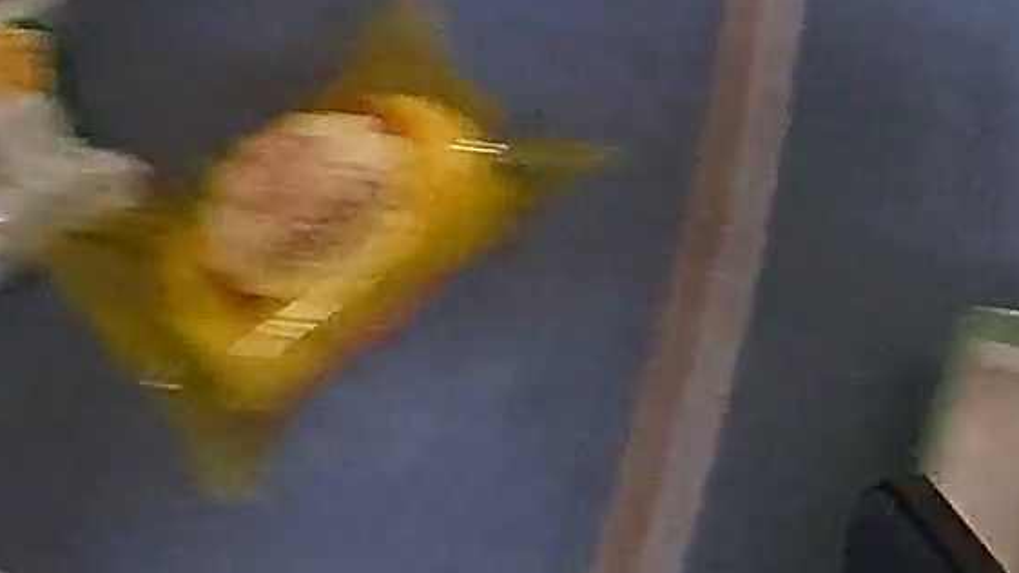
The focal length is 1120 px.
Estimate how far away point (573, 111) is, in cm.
26.4
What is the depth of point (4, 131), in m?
0.261
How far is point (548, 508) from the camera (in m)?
0.222
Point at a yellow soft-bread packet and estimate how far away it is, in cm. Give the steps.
Location: (236, 291)
Edges: (140, 378), (462, 80)
Size in the image = √((462 − 140)² + (378 − 80)²) = 439 px
True size ≈ 9.2 cm
Depth = focal length × true size ÷ size in the image = 1120 × 9.2 ÷ 439 = 23.5 cm
